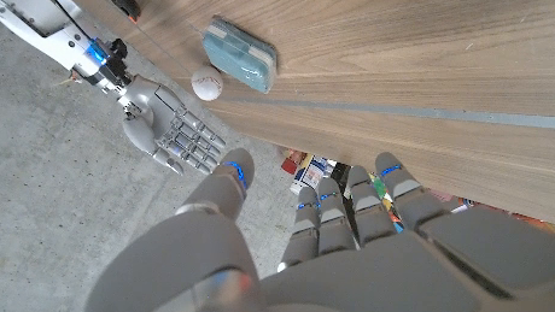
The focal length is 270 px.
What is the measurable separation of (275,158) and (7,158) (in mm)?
987

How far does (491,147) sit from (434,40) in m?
0.182

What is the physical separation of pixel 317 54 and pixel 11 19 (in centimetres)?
42.9

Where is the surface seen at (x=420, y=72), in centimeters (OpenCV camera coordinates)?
(16.0, -8.4, 31.7)

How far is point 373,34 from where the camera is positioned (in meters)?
0.305

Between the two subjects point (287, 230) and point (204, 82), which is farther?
point (287, 230)

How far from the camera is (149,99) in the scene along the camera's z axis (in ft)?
1.572

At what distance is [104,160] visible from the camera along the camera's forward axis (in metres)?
0.913

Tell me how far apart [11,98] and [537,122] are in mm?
1131

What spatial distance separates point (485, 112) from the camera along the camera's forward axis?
0.314 m

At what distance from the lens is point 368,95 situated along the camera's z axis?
40.9cm

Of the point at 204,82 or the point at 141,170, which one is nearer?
the point at 204,82

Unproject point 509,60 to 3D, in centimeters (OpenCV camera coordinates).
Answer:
(20.2, -7.5, 24.9)

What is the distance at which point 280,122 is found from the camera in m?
0.737

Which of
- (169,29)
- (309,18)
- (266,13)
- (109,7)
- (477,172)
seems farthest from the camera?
(109,7)

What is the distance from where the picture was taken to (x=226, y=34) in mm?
428

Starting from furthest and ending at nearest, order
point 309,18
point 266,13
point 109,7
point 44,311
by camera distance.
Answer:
point 44,311 → point 109,7 → point 266,13 → point 309,18

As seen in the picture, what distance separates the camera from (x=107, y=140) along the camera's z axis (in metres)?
0.913

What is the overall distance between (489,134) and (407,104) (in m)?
0.100

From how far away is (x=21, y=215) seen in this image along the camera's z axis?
0.790m

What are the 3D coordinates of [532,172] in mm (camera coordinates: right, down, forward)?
(332, 22, 359)

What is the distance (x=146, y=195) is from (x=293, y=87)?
2.563 feet

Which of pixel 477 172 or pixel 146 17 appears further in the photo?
pixel 146 17
